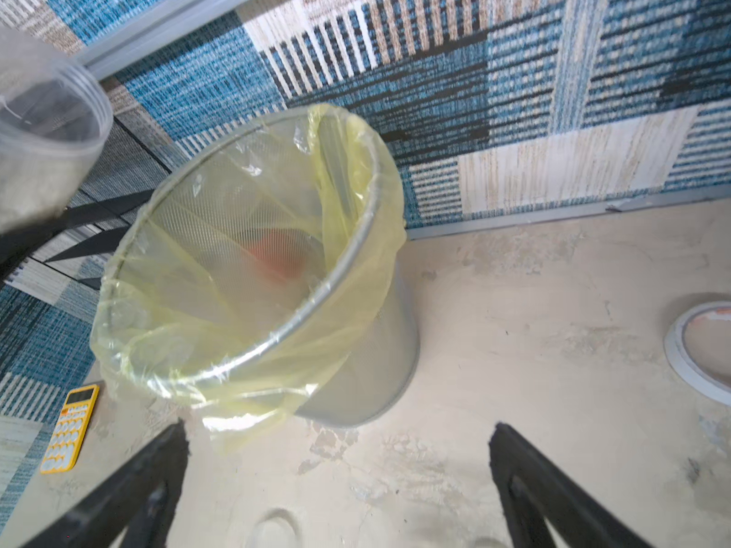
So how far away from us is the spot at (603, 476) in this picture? about 12.6in
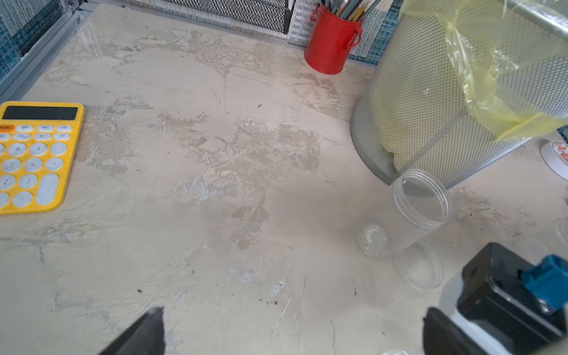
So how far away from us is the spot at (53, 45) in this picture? about 15.7in
